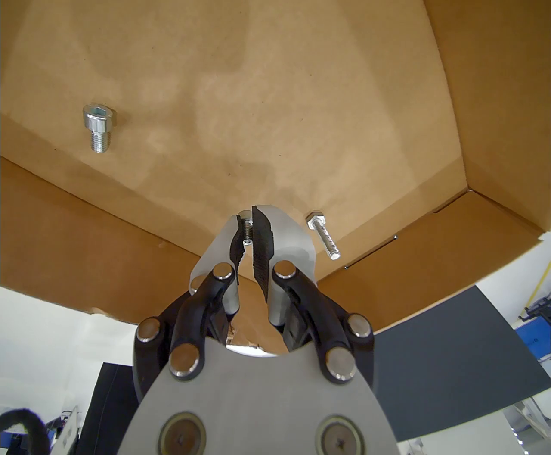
Query: Estimate the camera's range to the spot at pixel (287, 104).
(a) 4.3 inches
(b) 6.8 inches
Result: (a)
Query: Quick check: how far is the long hex bolt at (323, 237) from the short socket-head bolt at (99, 125)?
(a) 9.9 inches
(b) 5.5 inches
(c) 3.1 inches
Result: (b)
Query: Tell me the distance between the camera and the short socket-head bolt at (99, 125).
(a) 6.1 inches
(b) 3.6 inches
Result: (b)
Query: Which of these is closer to the viewer: the thin silver bolt at (246, 230) or the long hex bolt at (323, 237)?
(a) the long hex bolt
(b) the thin silver bolt
Result: (b)
Query: Depth to the spot at pixel (483, 231), please.
(a) 3.3 inches
(b) 5.8 inches
Result: (b)
Query: Verify: the spot at pixel (439, 420) has smaller depth from the camera than the spot at pixel (337, 210).
(a) No
(b) Yes
Result: (a)
Query: camera to the spot at pixel (430, 26) distance pls
(a) 2.2 inches
(b) 3.7 inches
Result: (b)
Query: how far away is the spot at pixel (366, 48) from the camera in this shot
(a) 2.4 inches
(b) 3.8 inches
Result: (b)
